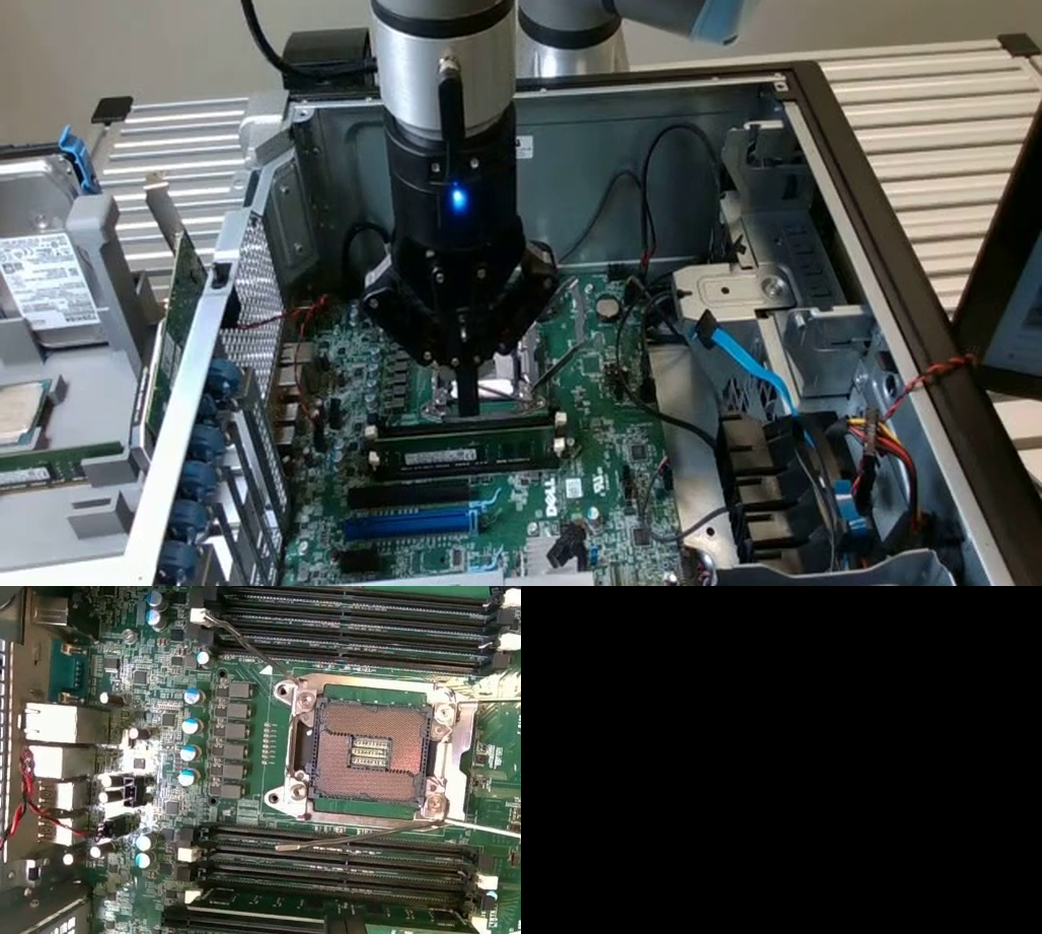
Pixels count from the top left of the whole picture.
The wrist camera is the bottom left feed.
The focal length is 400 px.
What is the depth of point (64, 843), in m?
0.200
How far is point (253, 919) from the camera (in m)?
0.208
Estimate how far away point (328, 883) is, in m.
0.210
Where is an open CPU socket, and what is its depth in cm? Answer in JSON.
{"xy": [368, 748], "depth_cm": 20.7}
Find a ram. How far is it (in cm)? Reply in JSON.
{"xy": [418, 913], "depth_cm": 19.5}
